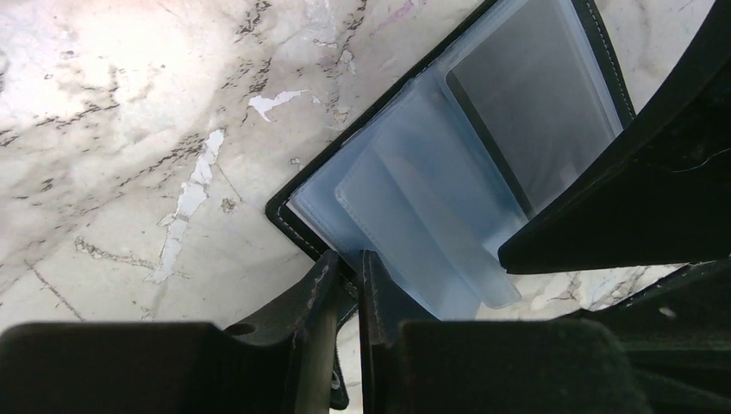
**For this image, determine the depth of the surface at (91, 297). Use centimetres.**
13.2 centimetres, roughly.

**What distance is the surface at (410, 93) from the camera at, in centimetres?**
About 14.0 centimetres.

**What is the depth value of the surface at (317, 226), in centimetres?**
14.3 centimetres, roughly.

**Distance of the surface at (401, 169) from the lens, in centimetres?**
Roughly 14.6 centimetres.

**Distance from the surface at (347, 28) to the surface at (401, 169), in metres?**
I get 0.055 metres.

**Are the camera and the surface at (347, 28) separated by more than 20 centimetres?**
no

